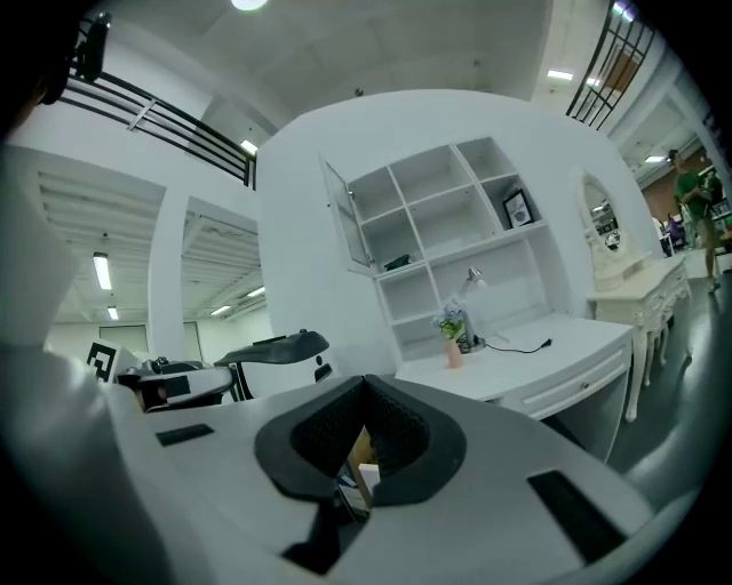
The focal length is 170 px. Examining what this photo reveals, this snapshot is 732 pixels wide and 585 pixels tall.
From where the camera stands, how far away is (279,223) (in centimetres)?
153.0

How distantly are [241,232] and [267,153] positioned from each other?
3.750 feet

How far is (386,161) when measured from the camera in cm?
113.7

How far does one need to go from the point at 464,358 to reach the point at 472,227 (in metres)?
0.761

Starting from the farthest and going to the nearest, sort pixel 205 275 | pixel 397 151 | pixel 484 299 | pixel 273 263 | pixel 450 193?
pixel 205 275 → pixel 273 263 → pixel 397 151 → pixel 484 299 → pixel 450 193

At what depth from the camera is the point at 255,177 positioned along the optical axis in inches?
72.86

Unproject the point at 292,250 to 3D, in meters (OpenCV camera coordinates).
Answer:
(-0.642, -0.355, 1.443)

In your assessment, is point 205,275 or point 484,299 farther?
point 205,275

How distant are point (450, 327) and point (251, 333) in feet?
20.515

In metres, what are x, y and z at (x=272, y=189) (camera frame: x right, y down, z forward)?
(-1.018, -1.130, 1.616)

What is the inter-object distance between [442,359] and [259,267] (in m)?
3.679

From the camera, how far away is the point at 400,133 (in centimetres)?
109.5

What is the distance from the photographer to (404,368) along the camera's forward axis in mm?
837

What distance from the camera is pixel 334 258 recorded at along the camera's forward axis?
1.276 m

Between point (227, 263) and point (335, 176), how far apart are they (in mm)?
3031

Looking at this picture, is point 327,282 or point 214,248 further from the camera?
point 214,248

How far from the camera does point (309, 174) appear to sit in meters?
1.425

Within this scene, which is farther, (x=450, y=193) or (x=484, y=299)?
(x=484, y=299)

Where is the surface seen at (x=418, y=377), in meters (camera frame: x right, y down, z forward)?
(0.231, 0.377, 0.680)

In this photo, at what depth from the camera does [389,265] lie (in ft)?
3.198

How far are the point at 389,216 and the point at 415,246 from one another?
9.97 inches

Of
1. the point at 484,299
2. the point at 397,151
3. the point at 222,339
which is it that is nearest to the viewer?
the point at 484,299

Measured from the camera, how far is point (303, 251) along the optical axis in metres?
1.391
